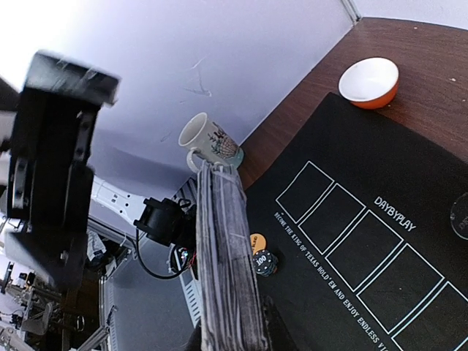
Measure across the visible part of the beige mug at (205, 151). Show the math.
True span ~ 11.4 cm
Edges: (189, 168), (225, 132)
Span in pixels = sqrt((225 - 189)**2 + (168 - 132)**2) = 51 px
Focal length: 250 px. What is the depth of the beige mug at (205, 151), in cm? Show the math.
Distance from the camera = focal length * true span / span in pixels = 250 * 11.4 / 51 = 55.9 cm
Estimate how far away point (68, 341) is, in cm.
193.4
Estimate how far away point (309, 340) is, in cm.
27.7
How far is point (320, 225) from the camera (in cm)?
36.8
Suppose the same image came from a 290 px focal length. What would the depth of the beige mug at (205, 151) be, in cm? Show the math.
Distance from the camera = focal length * true span / span in pixels = 290 * 11.4 / 51 = 64.8 cm
